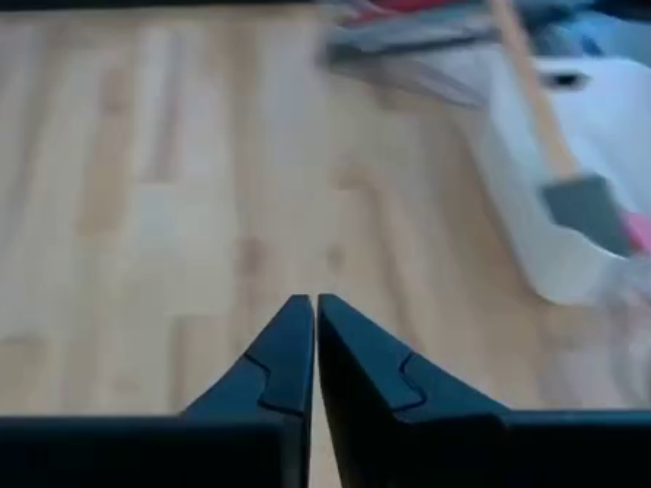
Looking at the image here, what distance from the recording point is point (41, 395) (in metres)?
0.294

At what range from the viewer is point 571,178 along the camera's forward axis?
0.386 m

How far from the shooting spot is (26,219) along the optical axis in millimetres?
367

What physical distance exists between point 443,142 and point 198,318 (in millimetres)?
284

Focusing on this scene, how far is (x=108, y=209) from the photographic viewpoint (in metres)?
0.382

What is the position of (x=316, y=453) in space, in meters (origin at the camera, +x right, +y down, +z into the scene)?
(-0.006, 0.131, 0.298)

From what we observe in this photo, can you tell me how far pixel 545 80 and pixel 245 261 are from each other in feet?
1.011

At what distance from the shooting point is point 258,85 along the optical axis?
1.599 feet

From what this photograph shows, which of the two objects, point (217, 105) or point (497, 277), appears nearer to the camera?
point (497, 277)

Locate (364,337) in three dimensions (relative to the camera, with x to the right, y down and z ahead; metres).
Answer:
(0.007, 0.016, 0.084)

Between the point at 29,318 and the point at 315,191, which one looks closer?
the point at 29,318

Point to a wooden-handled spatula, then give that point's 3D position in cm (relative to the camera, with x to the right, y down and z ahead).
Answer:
(525, 80), at (16.0, -13.2, 39.8)

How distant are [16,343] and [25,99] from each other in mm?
266

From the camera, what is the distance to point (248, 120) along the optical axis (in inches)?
17.98

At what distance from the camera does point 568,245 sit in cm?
32.9

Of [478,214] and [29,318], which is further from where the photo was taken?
[478,214]

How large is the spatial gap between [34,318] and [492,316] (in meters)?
0.337

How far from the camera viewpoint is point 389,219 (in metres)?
0.408
